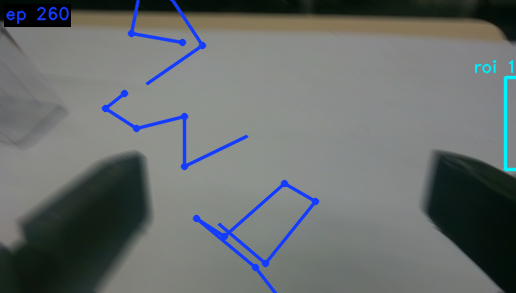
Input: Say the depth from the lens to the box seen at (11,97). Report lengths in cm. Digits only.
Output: 25.1
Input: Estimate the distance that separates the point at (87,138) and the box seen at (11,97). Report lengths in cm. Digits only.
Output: 7.1
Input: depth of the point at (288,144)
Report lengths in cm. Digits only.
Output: 23.1
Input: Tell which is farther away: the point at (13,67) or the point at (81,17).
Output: point at (81,17)
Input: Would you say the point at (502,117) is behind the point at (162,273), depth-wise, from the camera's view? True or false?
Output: true
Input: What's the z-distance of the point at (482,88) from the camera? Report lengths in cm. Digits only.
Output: 24.6
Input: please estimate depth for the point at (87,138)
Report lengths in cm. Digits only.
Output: 26.2
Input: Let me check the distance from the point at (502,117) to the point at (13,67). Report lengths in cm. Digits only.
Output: 39.8
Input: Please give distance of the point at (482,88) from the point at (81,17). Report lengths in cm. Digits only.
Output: 62.3
